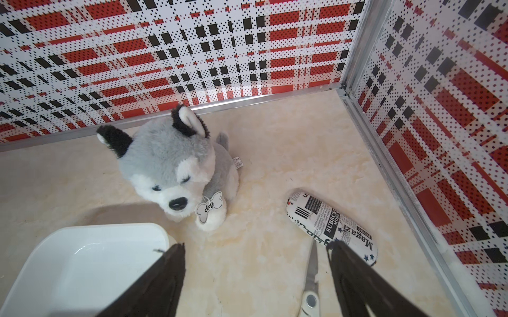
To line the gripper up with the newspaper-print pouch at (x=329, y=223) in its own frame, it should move 12.6 centimetres to the right and 14.8 centimetres down.
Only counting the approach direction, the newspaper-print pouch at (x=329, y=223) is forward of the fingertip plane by 16.6 centimetres.
